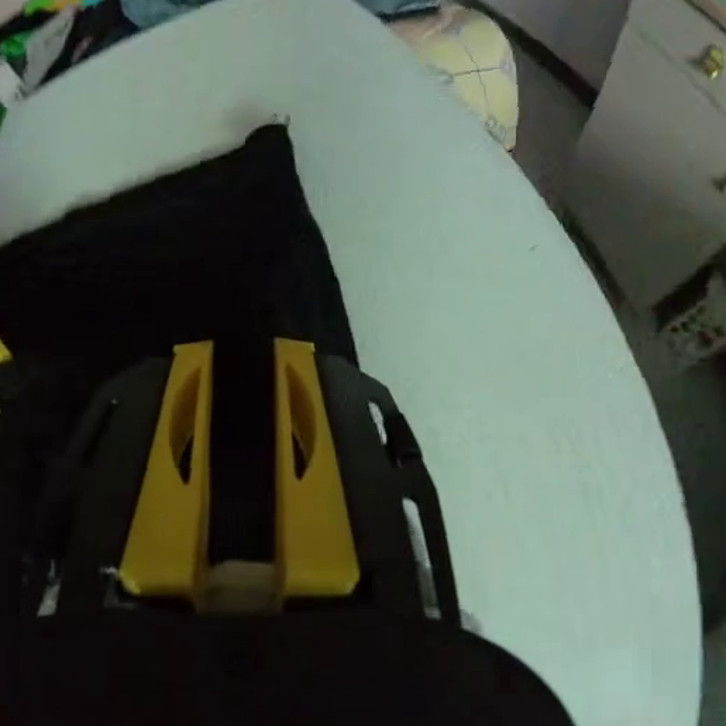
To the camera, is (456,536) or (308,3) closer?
(456,536)

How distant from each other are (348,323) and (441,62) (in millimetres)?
671

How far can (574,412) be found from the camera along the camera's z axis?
0.205 meters

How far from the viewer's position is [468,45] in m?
0.605

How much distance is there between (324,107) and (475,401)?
0.237 m

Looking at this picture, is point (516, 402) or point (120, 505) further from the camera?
point (516, 402)

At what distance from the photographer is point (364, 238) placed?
23.3 centimetres

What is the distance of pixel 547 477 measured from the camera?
0.644 ft

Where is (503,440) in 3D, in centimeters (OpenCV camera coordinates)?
(7.4, 3.9, 20.2)

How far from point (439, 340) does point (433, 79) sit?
0.224 metres

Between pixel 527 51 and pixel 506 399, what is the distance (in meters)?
1.927

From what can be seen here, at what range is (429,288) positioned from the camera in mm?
224

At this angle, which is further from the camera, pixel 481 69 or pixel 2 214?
pixel 481 69

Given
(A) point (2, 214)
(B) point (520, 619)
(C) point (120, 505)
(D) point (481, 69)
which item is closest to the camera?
(C) point (120, 505)

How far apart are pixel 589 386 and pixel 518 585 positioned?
109mm

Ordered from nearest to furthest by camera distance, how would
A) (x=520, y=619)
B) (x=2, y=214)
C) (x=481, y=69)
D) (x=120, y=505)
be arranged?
(x=120, y=505) → (x=520, y=619) → (x=2, y=214) → (x=481, y=69)

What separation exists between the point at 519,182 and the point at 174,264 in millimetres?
236

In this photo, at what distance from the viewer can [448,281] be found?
226 mm

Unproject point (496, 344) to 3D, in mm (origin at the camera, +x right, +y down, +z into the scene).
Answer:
(73, -9, 215)

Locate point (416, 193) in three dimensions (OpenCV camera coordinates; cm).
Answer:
(3.8, -10.6, 24.3)

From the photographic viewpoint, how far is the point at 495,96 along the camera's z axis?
0.655m

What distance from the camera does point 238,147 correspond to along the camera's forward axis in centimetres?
25.4

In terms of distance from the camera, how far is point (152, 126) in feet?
0.889
